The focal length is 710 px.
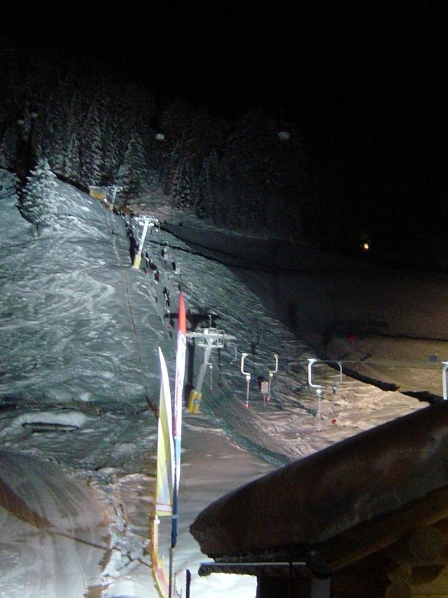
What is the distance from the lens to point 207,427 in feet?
74.4

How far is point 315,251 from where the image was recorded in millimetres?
55112

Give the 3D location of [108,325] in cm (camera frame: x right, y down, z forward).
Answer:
(-452, 105, 2782)

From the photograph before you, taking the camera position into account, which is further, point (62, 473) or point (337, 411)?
point (337, 411)

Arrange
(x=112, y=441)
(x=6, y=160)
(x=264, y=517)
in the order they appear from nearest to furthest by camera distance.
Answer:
(x=264, y=517), (x=112, y=441), (x=6, y=160)

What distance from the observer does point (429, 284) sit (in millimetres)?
40724

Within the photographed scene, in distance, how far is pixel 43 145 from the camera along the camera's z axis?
45.5 metres

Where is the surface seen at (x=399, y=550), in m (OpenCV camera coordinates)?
(1.36, 1.94, 5.42)

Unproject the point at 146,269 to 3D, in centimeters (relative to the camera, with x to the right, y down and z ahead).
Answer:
(-369, -142, 3412)

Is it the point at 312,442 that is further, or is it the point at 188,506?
the point at 312,442

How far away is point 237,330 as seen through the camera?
32841 millimetres

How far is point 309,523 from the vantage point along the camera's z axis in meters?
5.09

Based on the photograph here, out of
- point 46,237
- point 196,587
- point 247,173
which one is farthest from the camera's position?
point 247,173

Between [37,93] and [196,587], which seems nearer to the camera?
[196,587]

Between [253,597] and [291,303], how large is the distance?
2701 centimetres

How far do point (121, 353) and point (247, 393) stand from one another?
5.07 m

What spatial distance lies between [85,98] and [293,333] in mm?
22807

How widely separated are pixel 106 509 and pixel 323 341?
59.9 feet

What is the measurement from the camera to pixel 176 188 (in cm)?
5285

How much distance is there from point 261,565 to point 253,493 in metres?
0.68

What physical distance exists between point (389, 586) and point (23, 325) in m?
24.1

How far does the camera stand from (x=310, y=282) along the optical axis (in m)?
43.4

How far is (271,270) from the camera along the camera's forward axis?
150 feet
